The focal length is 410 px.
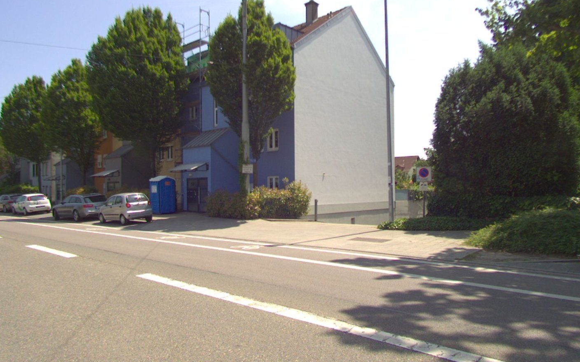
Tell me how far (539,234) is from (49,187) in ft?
164

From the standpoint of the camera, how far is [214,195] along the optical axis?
21.6 m

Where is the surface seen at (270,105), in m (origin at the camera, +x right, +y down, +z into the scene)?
(-0.95, -3.52, 19.73)

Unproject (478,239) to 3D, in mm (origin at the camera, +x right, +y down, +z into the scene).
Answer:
(4969, 1511, 10862)

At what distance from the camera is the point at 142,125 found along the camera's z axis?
25.9 metres

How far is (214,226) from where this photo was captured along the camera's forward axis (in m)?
18.2

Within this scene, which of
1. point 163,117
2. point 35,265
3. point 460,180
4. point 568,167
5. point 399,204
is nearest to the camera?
point 35,265

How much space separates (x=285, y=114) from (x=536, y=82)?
12.9 meters

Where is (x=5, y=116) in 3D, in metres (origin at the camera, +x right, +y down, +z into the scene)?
(-28.28, -6.20, 40.96)

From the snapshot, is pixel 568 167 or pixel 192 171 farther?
pixel 192 171

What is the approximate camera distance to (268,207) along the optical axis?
2066 cm

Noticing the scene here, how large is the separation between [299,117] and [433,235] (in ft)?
40.4

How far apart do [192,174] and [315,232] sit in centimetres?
1223

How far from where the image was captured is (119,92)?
2506 centimetres

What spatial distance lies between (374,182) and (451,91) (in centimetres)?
1448

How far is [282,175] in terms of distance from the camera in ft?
77.0

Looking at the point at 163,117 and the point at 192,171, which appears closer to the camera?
the point at 192,171

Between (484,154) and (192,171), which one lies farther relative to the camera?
(192,171)

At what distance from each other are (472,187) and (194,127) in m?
20.2

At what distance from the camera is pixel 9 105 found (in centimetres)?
4091

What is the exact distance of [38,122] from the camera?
40523mm

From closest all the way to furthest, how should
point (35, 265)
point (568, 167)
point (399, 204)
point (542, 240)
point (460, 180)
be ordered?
1. point (35, 265)
2. point (542, 240)
3. point (568, 167)
4. point (460, 180)
5. point (399, 204)

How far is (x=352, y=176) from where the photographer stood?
89.5 ft
